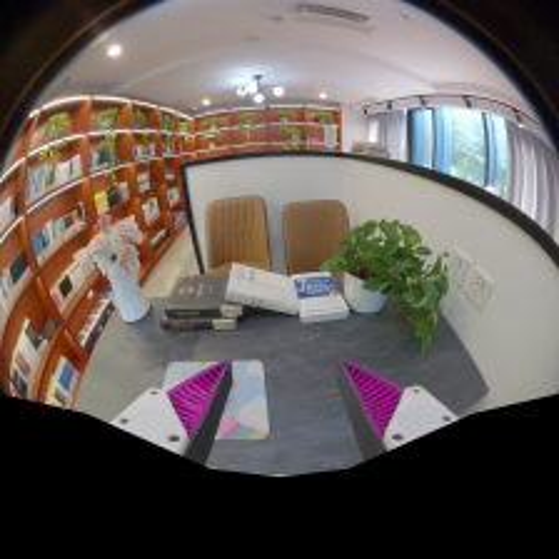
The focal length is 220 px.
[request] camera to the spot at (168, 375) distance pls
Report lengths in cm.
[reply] The depth at the spot at (168, 375) is 45.8 centimetres.
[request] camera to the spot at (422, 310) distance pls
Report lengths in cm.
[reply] The depth at the spot at (422, 310) is 50.0 centimetres.
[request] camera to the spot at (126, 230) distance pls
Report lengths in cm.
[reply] The depth at the spot at (126, 230) is 45.7 centimetres.
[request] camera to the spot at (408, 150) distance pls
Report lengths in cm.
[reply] The depth at the spot at (408, 150) is 270.2 centimetres.
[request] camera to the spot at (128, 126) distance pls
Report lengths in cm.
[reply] The depth at the spot at (128, 126) is 146.9 centimetres.
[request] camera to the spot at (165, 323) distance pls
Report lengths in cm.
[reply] The depth at the spot at (165, 323) is 57.5 centimetres.
